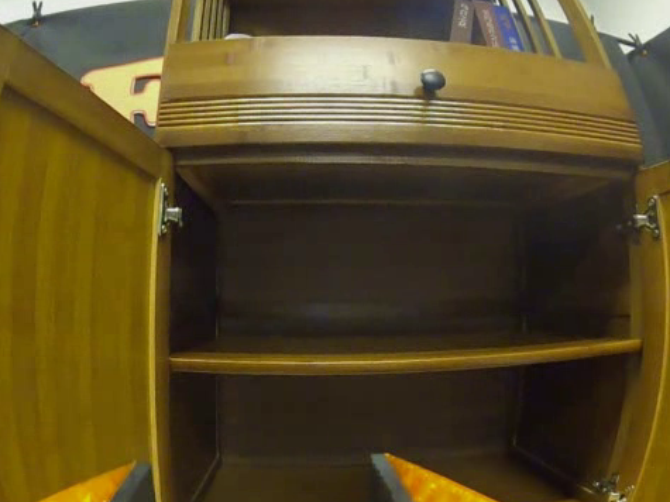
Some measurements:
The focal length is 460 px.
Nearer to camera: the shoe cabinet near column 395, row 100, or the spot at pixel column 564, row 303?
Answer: The shoe cabinet near column 395, row 100 is nearer.
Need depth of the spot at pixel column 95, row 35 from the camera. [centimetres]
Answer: Depth: 95.2 cm.
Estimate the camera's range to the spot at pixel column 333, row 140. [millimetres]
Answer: The spot at pixel column 333, row 140 sits about 435 mm away.
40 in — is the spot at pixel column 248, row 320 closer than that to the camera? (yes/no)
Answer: yes
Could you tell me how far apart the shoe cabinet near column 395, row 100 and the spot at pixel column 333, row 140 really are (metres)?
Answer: The distance is about 0.086 m.
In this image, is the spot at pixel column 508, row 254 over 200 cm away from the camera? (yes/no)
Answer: no
